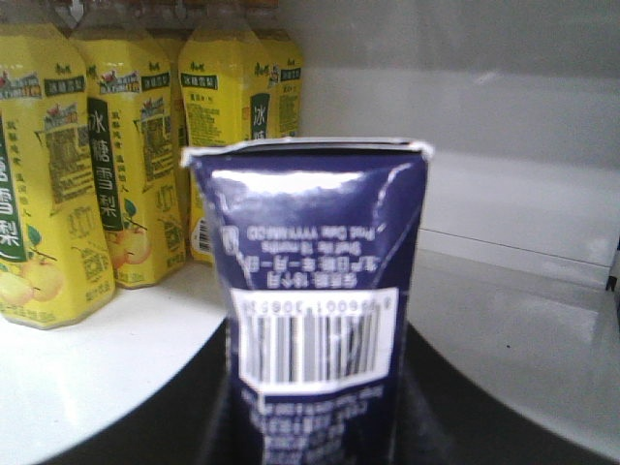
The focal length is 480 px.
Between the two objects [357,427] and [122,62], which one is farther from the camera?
[122,62]

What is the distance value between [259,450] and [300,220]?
3.1 cm

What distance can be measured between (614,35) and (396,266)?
0.340m

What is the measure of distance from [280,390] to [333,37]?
0.386 meters

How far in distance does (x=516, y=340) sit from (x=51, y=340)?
28.8 centimetres

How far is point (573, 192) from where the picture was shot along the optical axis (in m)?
0.364

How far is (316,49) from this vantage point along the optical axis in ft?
1.383

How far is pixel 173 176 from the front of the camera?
35.7cm

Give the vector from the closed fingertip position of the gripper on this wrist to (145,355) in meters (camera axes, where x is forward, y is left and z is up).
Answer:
(0.163, 0.097, -0.052)

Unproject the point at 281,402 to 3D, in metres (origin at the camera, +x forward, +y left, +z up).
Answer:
(0.071, 0.004, -0.028)

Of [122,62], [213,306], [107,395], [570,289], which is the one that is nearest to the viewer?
[107,395]

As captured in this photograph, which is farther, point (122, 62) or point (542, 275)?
point (542, 275)

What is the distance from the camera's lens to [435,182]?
0.413m

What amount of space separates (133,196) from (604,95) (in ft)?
1.093

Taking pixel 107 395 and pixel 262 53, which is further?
pixel 262 53

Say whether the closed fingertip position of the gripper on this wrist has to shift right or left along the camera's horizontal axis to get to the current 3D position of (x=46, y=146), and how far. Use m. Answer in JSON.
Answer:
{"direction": "left", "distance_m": 0.148}

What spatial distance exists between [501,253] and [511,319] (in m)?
0.086

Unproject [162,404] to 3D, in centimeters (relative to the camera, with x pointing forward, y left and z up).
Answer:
(7.3, 2.2, -2.9)

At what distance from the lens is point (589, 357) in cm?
29.2

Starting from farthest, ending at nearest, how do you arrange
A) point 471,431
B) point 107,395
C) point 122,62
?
point 122,62
point 107,395
point 471,431

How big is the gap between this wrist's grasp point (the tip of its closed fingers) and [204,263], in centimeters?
28.2

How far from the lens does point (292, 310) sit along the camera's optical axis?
0.234ft

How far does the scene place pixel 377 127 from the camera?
420mm

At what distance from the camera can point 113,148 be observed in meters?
0.316

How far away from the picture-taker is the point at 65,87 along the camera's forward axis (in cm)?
27.3

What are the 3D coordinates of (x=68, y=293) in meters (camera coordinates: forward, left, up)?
(0.297, 0.149, -0.047)

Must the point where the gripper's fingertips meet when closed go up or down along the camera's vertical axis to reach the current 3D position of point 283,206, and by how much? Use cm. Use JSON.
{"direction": "up", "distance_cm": 3.1}
